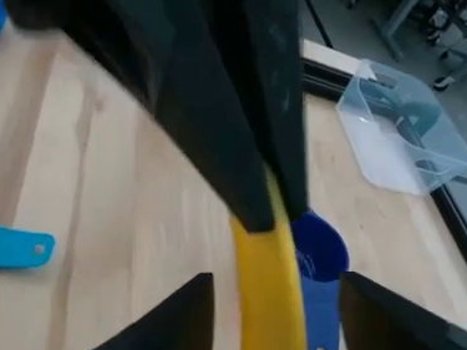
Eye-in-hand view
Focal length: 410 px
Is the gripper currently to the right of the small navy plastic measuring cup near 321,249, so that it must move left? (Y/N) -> N
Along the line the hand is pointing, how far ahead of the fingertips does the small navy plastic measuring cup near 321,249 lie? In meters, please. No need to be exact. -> 0.23 meters from the fingertips.
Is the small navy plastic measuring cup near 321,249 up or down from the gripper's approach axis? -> It's down.
